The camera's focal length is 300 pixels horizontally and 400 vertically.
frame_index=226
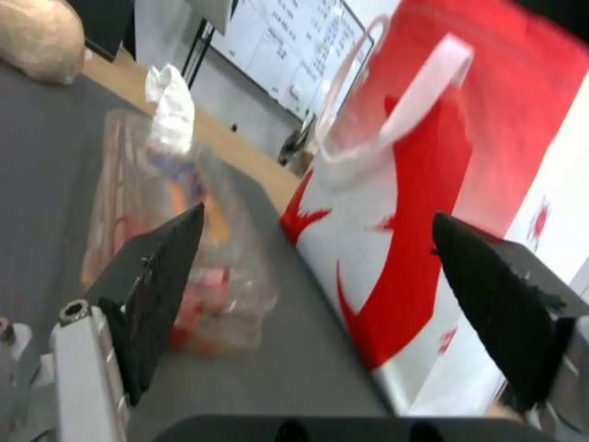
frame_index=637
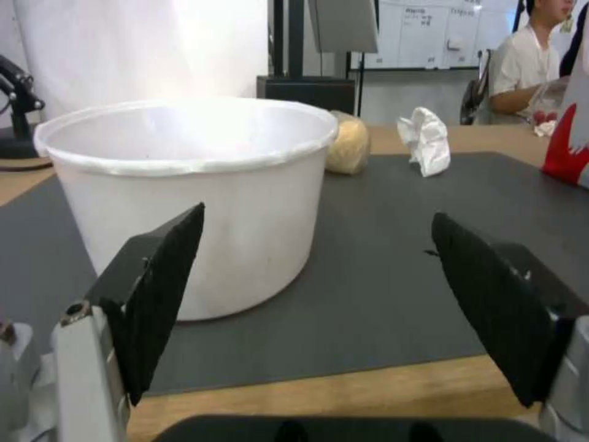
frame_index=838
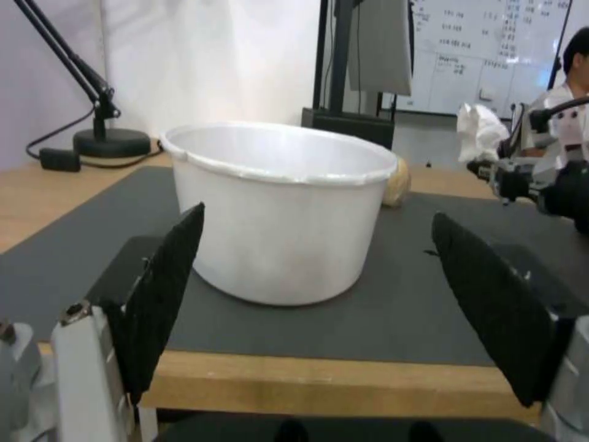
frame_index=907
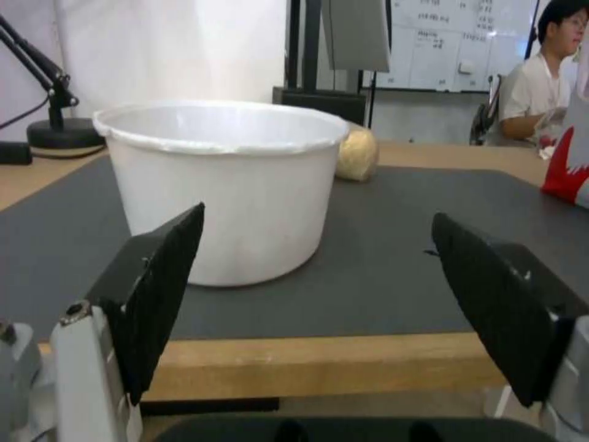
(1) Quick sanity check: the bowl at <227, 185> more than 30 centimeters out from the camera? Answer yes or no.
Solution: No
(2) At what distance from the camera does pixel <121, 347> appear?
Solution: I'd estimate 7.4 centimeters.
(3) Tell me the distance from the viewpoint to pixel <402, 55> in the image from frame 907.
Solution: 264.5 centimeters from the camera.
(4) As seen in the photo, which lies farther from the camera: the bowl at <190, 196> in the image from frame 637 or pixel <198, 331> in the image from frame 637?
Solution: Pixel <198, 331> in the image from frame 637 is deeper.
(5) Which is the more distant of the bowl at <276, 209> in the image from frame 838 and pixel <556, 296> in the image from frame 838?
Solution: That's the bowl at <276, 209> in the image from frame 838.
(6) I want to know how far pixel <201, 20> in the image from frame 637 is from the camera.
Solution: I'd estimate 69.0 centimeters.
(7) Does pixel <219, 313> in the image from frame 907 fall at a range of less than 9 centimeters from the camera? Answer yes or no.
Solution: No
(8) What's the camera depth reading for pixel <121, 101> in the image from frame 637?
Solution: Pixel <121, 101> in the image from frame 637 sits about 71.7 centimeters away.
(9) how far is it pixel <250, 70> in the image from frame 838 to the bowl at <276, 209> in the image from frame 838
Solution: I get 65.3 centimeters.
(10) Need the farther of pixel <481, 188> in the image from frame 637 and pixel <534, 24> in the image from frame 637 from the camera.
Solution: Farther: pixel <534, 24> in the image from frame 637
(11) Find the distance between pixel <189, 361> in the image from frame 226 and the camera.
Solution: About 17.1 centimeters.
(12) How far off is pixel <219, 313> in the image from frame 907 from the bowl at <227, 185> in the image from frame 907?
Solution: Close to 7.1 centimeters.
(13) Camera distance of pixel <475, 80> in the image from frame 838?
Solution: The depth is 268.5 centimeters.
